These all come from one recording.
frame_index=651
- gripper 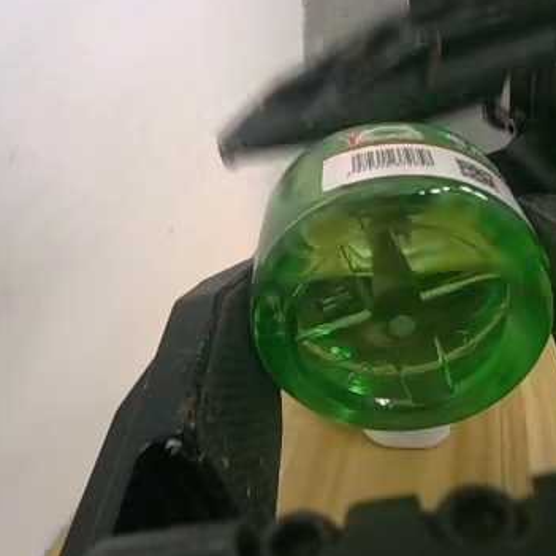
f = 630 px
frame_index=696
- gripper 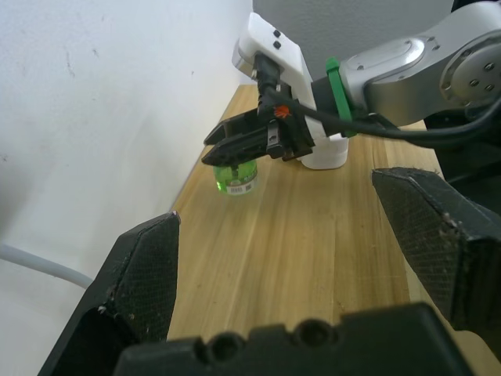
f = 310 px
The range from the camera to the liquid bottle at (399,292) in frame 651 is 9.1 cm.
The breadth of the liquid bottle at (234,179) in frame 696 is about 4.3 cm.
